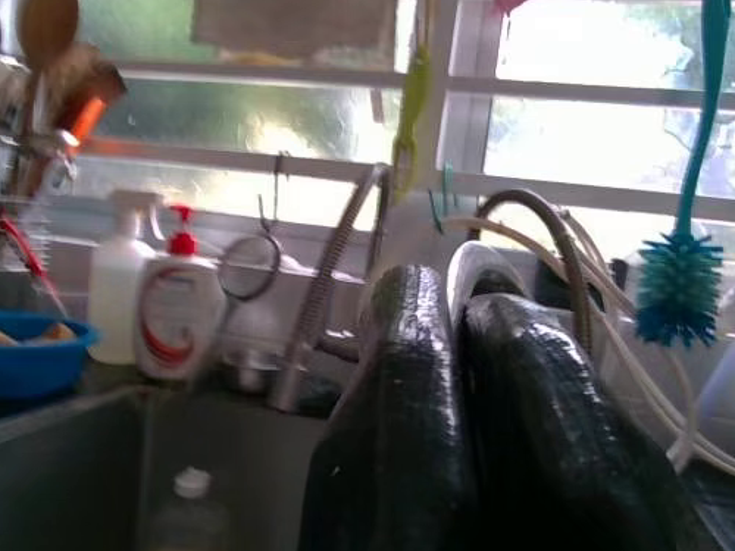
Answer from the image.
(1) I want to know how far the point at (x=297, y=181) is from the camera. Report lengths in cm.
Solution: 71.0
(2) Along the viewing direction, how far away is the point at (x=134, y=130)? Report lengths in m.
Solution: 0.791
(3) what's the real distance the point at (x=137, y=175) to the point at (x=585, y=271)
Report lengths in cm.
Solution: 55.8
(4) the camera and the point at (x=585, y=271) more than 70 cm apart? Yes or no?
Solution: no
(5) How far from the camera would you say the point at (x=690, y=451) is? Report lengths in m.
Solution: 0.432
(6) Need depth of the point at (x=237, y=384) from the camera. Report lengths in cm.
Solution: 61.9
